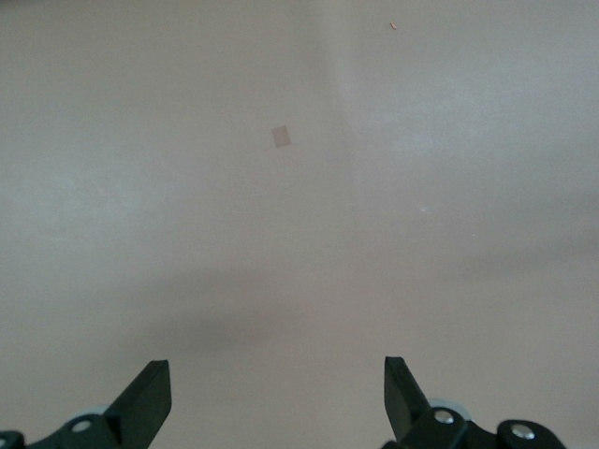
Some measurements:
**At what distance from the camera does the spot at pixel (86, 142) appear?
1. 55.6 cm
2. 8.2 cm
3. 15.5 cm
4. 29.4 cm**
1

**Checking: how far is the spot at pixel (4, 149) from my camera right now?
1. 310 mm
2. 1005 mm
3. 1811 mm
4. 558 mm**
4

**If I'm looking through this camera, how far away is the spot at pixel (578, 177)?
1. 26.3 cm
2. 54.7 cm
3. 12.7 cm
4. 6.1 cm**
2

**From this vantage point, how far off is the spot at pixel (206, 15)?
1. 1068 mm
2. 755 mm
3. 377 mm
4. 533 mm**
4

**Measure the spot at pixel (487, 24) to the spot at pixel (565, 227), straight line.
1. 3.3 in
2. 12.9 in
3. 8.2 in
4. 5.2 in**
2

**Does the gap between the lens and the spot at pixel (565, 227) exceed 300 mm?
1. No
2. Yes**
2

